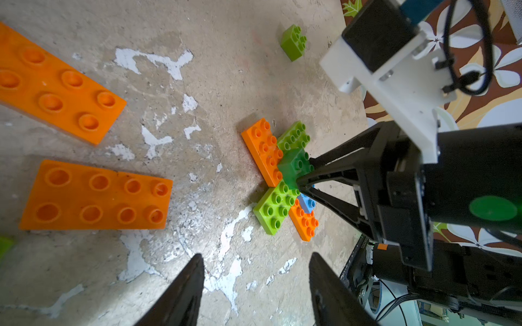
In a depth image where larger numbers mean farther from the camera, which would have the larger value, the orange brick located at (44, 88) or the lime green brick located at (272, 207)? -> the lime green brick
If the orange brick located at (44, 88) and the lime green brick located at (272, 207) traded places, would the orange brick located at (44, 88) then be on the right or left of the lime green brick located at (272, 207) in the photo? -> right
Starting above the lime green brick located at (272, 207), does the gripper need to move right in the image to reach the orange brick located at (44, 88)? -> no
